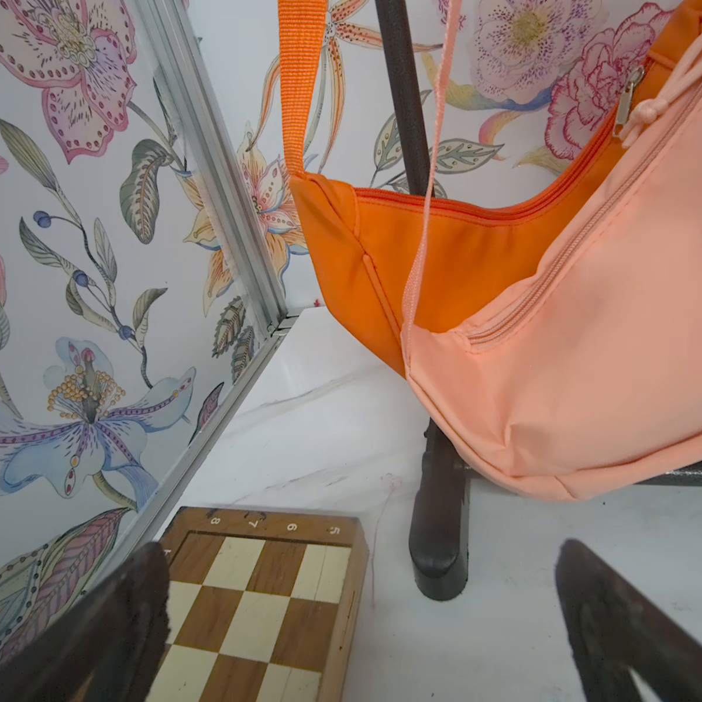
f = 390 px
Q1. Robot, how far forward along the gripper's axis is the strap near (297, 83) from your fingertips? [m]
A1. I'd say 0.153 m.

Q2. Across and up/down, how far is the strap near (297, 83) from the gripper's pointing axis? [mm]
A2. Go 31 mm left and 106 mm up.

